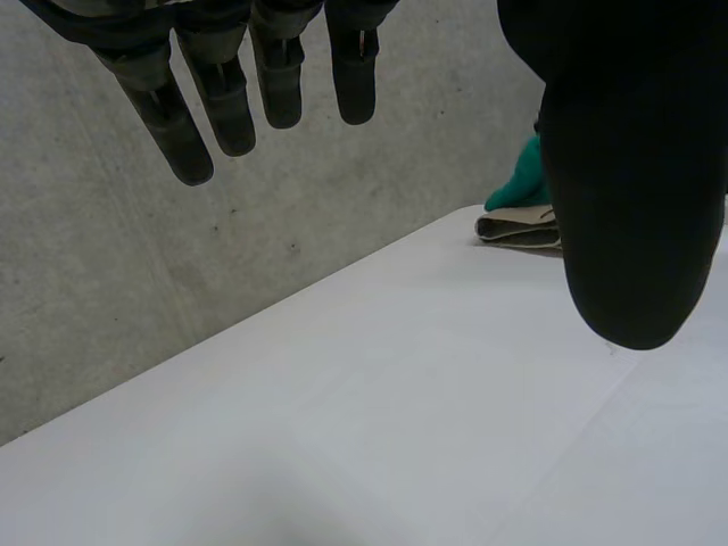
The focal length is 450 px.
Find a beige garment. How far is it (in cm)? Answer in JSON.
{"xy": [529, 226], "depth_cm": 62.4}
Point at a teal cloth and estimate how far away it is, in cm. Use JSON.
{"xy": [527, 188], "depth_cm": 65.6}
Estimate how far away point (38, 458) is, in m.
0.492
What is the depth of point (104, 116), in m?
0.581
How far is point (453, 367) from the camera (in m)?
0.424
